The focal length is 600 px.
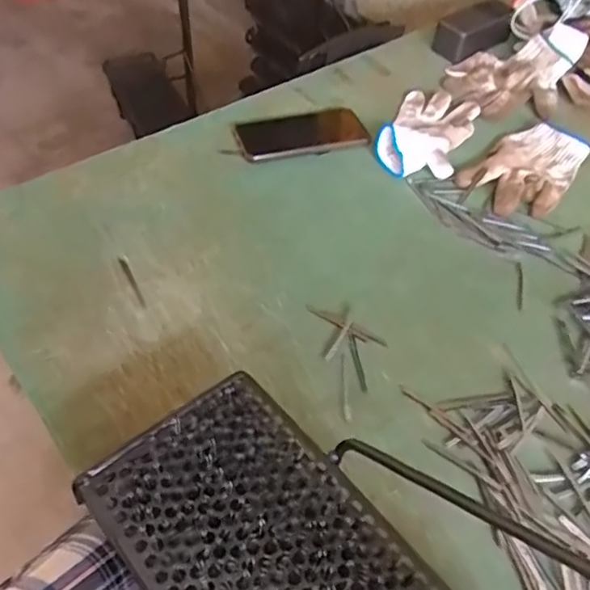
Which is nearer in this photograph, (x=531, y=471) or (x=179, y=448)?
(x=179, y=448)

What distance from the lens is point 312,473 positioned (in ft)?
1.34

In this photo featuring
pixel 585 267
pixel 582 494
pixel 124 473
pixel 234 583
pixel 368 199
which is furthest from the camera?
pixel 368 199

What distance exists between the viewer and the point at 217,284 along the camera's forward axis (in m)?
0.60

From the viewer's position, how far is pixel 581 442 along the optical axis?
51.8 centimetres

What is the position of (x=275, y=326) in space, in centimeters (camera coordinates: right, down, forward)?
(-1.9, 3.0, 57.6)

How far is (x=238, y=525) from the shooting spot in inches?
15.04

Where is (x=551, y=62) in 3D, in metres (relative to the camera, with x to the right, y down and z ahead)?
(0.373, -0.338, 0.871)

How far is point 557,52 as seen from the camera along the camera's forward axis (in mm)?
867

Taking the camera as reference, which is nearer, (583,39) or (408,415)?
(408,415)

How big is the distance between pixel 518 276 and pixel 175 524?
441 mm

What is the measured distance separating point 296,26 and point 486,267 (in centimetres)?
110.1

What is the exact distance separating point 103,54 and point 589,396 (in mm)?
1702

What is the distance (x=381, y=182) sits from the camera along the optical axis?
2.413 feet

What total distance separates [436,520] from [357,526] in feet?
0.36

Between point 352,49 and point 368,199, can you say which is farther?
point 352,49

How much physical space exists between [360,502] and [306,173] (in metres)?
0.45

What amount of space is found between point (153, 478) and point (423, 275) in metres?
0.36

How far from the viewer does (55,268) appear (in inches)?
23.26

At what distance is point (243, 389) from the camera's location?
1.486 ft

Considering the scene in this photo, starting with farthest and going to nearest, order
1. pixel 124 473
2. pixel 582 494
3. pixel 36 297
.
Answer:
pixel 36 297, pixel 582 494, pixel 124 473

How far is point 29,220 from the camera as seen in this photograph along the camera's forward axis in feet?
2.09

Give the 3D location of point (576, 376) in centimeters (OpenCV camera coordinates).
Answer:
(26.3, 7.6, 56.0)
